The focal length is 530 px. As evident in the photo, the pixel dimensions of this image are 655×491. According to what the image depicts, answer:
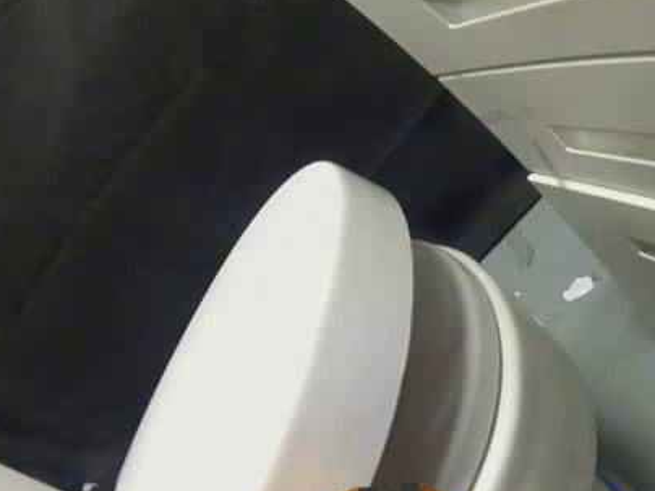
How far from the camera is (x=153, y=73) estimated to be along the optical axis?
901 millimetres

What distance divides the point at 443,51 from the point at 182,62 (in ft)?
2.305

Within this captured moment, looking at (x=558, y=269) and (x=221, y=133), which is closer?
(x=558, y=269)

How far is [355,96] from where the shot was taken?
1.029m

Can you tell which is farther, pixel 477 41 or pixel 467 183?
pixel 467 183

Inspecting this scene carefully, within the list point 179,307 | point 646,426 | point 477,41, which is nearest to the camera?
point 477,41

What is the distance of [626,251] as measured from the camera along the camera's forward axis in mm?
413

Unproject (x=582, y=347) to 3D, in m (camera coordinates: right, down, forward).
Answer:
(0.351, 0.159, 0.660)

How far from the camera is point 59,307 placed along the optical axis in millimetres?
1009

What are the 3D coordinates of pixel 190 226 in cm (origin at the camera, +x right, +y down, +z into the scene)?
(-27.4, -4.7, 103.8)

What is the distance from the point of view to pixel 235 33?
3.002ft

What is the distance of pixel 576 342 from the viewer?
673 millimetres

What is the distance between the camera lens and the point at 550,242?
0.840 m

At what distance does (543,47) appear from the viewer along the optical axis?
0.251 m

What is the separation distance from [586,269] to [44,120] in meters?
0.986

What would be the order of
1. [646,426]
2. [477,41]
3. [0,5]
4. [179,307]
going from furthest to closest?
[179,307] → [0,5] → [646,426] → [477,41]

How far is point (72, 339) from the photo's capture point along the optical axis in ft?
3.425

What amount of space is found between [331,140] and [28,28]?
0.662 meters

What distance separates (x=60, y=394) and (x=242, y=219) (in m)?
0.636

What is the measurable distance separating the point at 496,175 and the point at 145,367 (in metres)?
0.958

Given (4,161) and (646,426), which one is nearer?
(646,426)

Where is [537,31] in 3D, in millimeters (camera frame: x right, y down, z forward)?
(104, -130, 240)

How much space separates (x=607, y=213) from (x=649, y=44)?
0.222 metres
